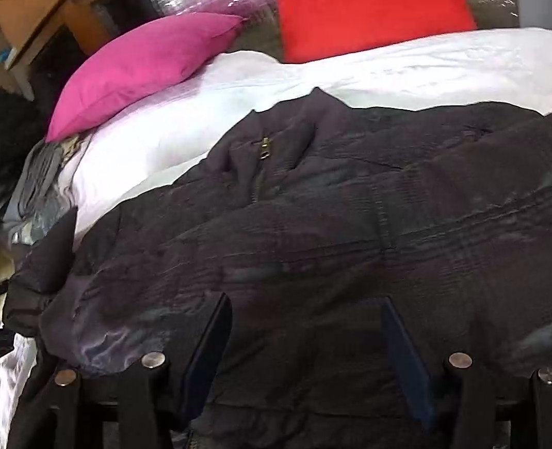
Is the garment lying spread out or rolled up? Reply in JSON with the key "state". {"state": "spread out"}
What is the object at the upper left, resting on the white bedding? It is a bright pink pillow.
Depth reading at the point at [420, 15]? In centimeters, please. 44.2 cm
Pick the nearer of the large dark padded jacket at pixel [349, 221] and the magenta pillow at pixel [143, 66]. The large dark padded jacket
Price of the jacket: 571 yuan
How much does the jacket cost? The jacket costs 571 yuan.
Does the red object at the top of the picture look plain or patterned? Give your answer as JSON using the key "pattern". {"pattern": "plain"}
